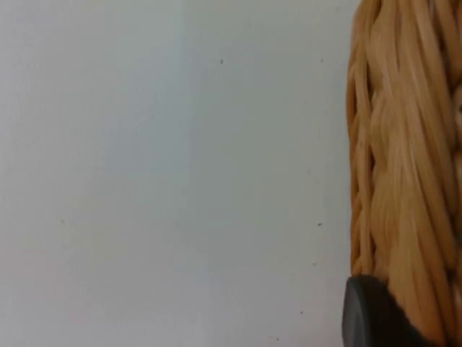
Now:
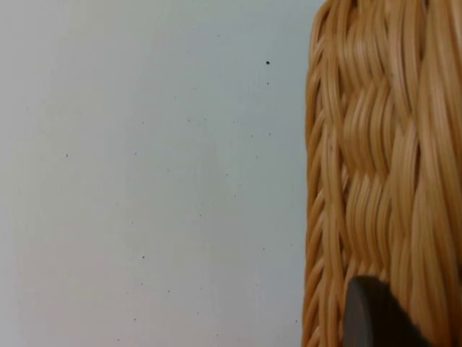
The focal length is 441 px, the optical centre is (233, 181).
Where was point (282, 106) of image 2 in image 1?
out of view
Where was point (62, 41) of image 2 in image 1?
out of view
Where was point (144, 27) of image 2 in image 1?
out of view
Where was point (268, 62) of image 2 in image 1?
out of view
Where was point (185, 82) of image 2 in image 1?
out of view
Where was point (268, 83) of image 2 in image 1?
out of view
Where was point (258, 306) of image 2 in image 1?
out of view
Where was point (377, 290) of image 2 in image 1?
on the gripper
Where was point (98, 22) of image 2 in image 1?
out of view
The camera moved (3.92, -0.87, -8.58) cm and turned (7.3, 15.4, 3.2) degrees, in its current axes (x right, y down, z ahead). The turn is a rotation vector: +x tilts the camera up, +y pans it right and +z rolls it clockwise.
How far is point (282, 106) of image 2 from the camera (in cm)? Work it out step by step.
Match in image 1: out of view, so can't triangulate
Depth by eye ≈ 29.9 cm
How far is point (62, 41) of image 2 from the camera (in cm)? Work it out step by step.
Match in image 1: out of view, so can't triangulate
Depth by eye ≈ 23.4 cm
